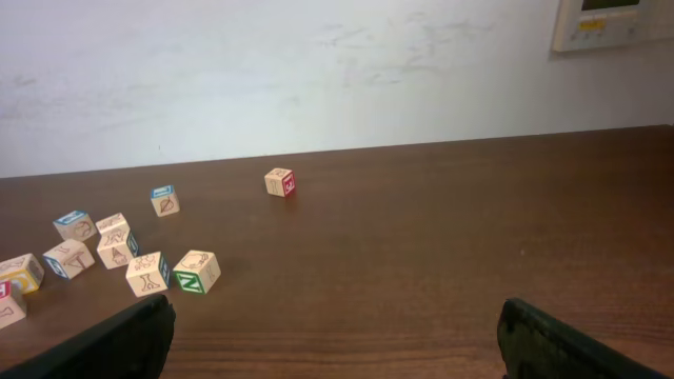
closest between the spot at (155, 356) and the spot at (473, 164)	spot at (155, 356)
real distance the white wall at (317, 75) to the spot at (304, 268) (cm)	34.3
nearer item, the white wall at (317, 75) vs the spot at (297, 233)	spot at (297, 233)
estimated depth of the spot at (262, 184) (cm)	53.9
